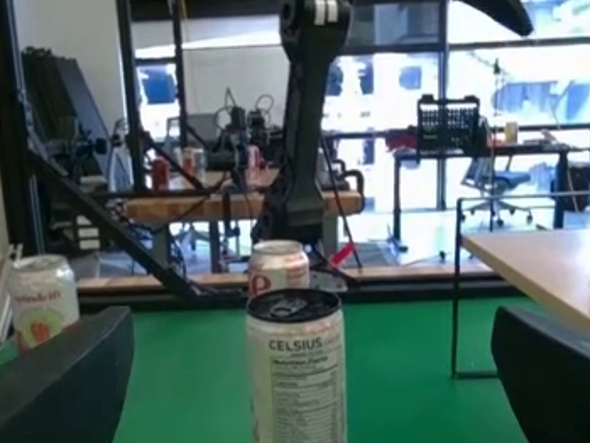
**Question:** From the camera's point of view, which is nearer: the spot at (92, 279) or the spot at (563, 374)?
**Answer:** the spot at (563, 374)

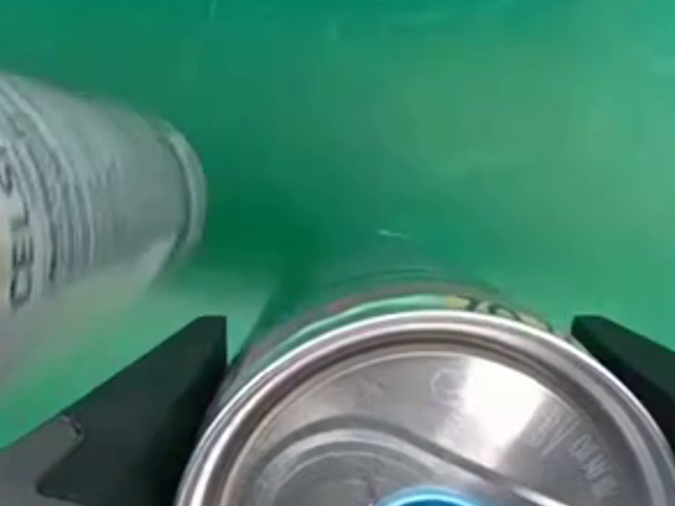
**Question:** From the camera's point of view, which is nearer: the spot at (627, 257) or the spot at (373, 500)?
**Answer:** the spot at (373, 500)

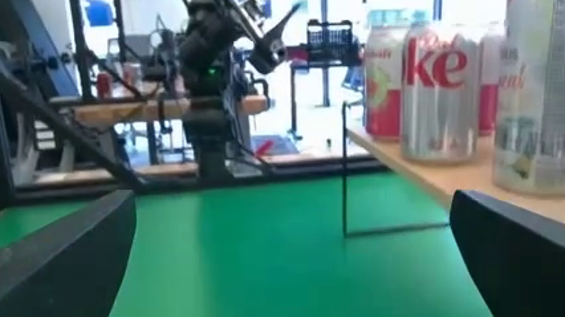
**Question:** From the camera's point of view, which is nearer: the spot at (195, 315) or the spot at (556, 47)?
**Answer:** the spot at (556, 47)

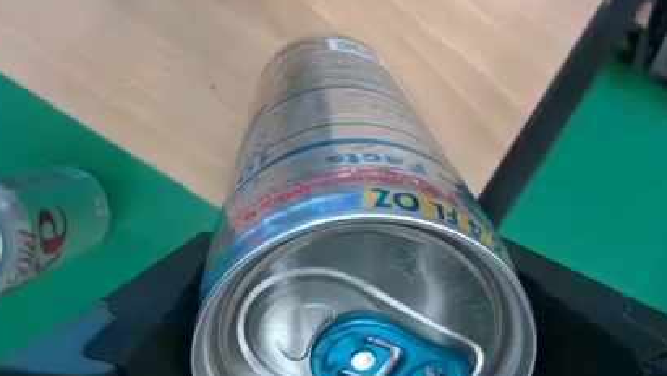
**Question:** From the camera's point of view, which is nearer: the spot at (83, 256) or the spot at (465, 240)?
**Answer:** the spot at (465, 240)

